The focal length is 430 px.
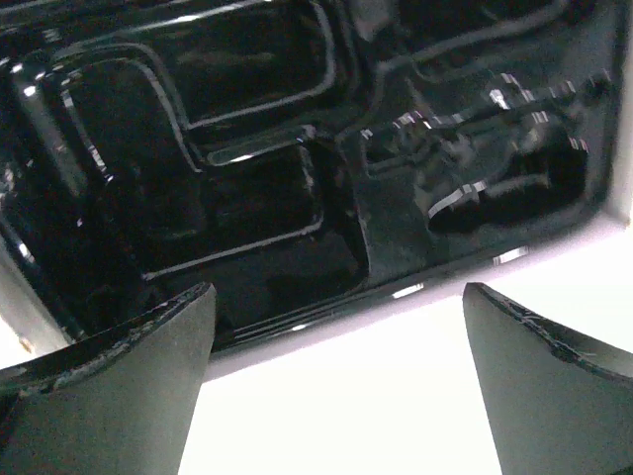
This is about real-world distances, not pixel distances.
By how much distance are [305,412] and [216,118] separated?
176 millimetres

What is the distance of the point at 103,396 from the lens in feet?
0.267

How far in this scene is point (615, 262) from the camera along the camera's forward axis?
254 mm

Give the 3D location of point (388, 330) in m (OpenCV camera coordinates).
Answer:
(0.041, 0.053, 0.241)

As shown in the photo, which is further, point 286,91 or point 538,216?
point 538,216

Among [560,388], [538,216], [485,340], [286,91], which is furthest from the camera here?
[538,216]

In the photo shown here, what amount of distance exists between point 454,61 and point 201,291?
14.1cm

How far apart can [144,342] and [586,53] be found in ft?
0.713

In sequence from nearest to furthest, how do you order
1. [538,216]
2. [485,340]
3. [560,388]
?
[560,388], [485,340], [538,216]

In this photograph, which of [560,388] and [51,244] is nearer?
[560,388]

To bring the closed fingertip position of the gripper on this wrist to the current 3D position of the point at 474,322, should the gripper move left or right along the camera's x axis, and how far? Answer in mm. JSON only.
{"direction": "right", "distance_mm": 43}

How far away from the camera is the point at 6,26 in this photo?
144 mm

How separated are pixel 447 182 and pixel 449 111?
36 mm

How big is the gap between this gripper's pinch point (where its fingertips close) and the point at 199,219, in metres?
0.080

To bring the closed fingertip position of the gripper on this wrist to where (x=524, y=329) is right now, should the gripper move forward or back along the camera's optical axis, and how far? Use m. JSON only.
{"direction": "back", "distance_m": 0.054}

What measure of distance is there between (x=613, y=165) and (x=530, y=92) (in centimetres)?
7.1

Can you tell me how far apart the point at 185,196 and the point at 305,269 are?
0.221 feet

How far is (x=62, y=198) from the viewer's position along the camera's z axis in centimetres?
17.8

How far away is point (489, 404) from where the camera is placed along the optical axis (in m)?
0.121

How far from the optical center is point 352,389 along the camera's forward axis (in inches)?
10.05

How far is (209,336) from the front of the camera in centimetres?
14.3

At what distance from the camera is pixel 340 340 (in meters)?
0.238

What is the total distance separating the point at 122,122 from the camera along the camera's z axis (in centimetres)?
16.8

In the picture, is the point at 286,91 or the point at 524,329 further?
the point at 286,91

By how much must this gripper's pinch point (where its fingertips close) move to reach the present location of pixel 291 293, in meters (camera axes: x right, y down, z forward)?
(-0.021, 0.010, 0.072)

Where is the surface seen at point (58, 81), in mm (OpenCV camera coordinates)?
(-92, -56, 158)

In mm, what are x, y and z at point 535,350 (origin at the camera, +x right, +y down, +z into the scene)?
(48, 25, 90)
